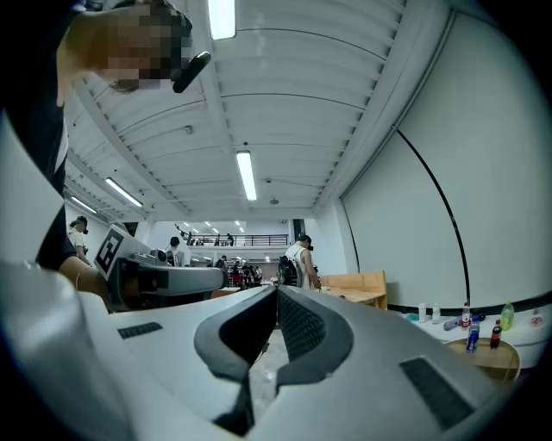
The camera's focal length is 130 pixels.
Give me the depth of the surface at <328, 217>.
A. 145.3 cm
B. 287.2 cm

B.

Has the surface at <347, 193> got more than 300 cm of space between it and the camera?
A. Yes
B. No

B.

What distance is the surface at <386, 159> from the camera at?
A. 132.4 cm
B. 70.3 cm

A.

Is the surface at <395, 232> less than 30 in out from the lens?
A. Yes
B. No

B.

